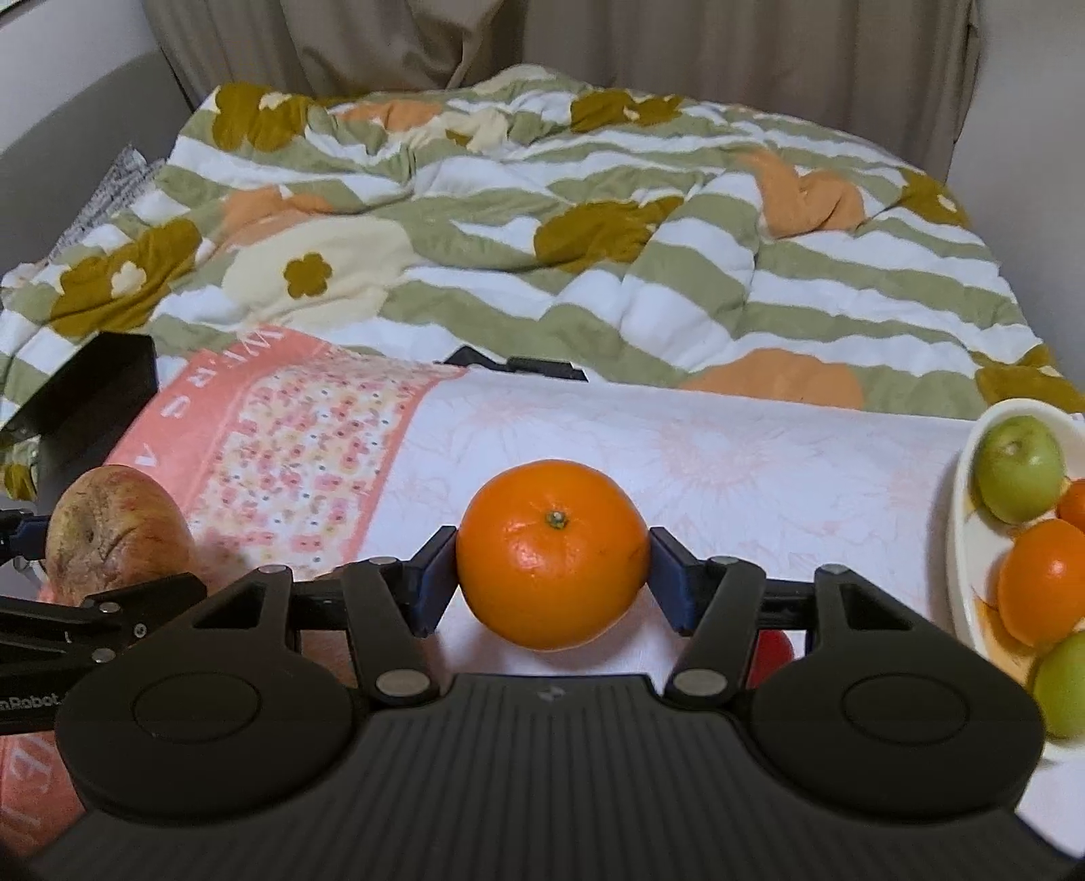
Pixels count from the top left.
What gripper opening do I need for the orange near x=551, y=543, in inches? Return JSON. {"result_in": 2.0}
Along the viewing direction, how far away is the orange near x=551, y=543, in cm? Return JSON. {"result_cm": 11.6}
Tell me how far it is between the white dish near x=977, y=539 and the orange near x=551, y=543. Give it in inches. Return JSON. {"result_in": 8.8}
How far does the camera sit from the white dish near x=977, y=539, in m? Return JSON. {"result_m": 0.179}
